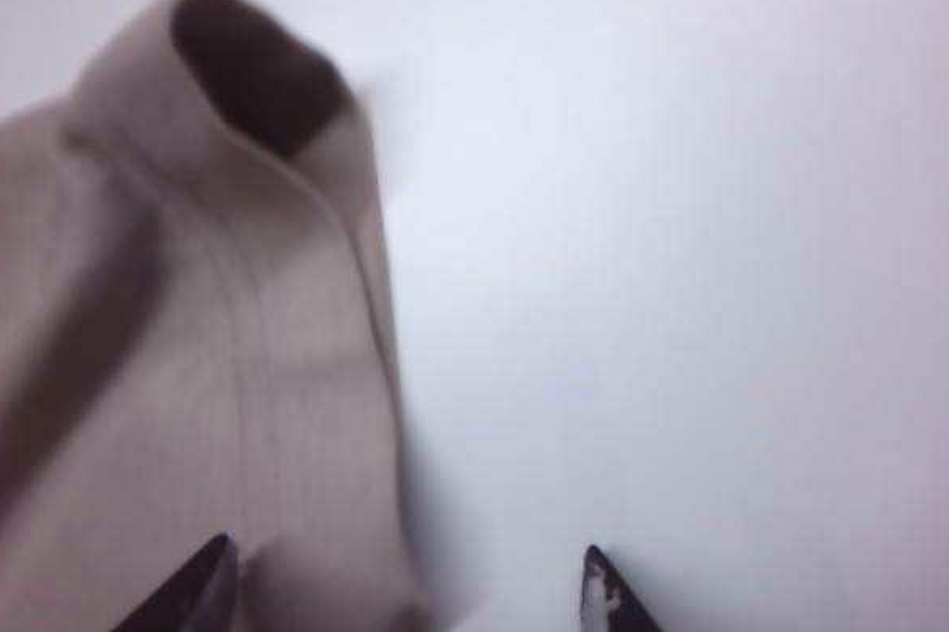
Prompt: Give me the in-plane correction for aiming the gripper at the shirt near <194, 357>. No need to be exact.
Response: 4 cm left, 0 cm up

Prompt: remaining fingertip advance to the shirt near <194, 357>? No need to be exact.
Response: 3 cm

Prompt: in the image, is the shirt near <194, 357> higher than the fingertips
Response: yes

